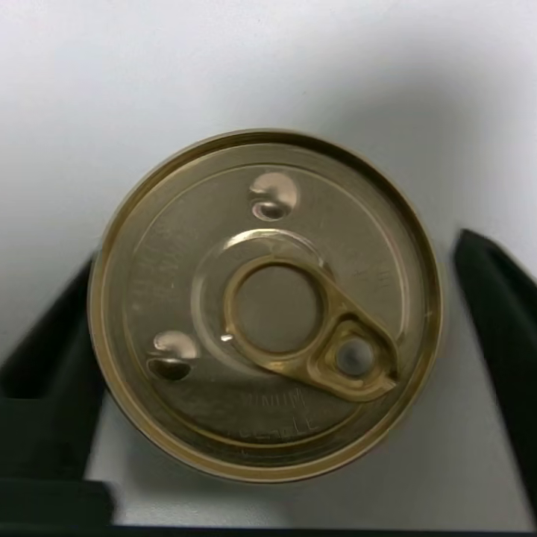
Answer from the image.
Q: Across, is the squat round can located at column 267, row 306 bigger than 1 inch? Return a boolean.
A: true
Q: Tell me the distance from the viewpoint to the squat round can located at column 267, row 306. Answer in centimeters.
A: 9.5
